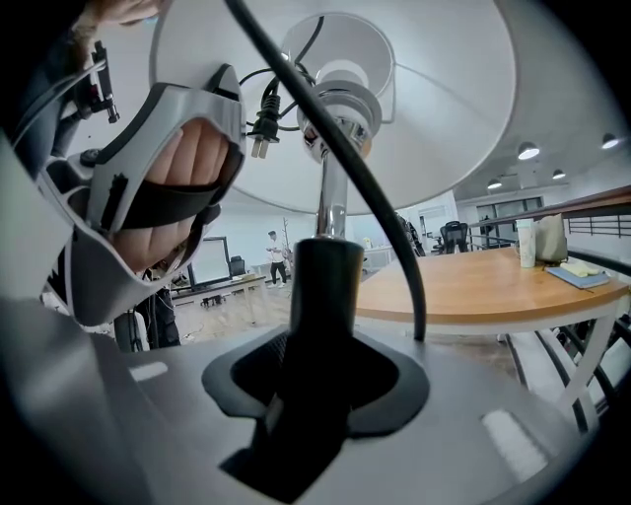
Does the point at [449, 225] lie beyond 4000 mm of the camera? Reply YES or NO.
NO
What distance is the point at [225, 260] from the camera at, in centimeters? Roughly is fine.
133 cm
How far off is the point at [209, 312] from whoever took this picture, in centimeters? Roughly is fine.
259 cm
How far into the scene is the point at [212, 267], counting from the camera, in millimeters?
1224 mm
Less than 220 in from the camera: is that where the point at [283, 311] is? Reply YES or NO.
YES
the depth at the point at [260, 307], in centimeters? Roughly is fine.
271 cm
